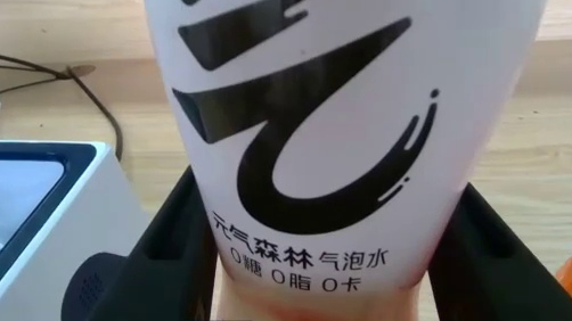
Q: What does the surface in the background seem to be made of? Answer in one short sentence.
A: It seems to be made of light-coloured wood.
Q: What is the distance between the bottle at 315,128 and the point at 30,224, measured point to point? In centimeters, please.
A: 14.1
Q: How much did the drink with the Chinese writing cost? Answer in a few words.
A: Can't tell from the photo.
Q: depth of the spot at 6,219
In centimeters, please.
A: 15.5
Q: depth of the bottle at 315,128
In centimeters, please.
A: 5.8
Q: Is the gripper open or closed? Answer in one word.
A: Open
